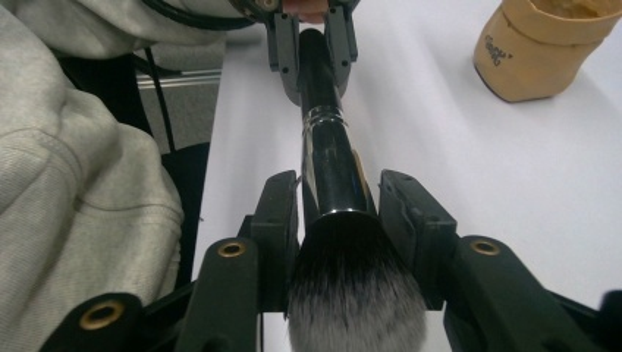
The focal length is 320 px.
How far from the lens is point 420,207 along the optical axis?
0.250 feet

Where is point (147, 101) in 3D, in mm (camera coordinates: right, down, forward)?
(-637, -295, 1244)

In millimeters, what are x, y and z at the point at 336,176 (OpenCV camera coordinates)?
(8, 0, 94)

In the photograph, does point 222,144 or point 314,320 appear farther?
point 222,144

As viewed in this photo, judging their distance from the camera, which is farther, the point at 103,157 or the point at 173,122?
the point at 173,122

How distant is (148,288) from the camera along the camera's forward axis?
0.226 meters

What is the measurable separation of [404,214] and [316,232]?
22 mm

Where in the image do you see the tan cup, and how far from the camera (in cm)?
(539,50), 23.3 cm

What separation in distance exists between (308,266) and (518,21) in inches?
10.18

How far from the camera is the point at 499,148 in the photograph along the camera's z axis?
0.246 meters

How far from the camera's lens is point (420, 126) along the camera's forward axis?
0.262 m

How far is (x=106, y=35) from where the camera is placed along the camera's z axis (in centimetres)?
33.0

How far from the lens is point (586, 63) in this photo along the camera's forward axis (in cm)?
29.5

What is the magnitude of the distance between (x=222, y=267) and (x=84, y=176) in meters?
0.218

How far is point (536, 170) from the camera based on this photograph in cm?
23.4

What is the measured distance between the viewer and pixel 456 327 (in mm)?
62

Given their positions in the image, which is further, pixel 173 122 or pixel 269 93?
pixel 173 122

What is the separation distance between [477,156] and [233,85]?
219 mm
